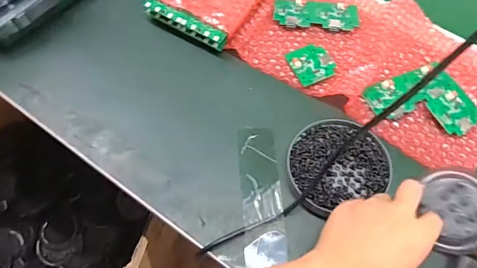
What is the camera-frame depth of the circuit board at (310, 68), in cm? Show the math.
Edges: (293, 73), (329, 54)
True size parallel to the image plane ≈ 5.4 cm
Size in pixels = √((329 - 293)² + (73 - 54)²) = 41 px
Focal length ≈ 410 px
Depth = focal length × true size / size in pixels = 410 × 5.4 / 41 = 54.0 cm
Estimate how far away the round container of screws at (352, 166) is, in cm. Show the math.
Edges: (287, 169), (393, 169)
True size parallel to the image plane ≈ 12.1 cm
Size in pixels = 393 - 287 = 106 px
Depth = focal length × true size / size in pixels = 410 × 12.1 / 106 = 46.8 cm
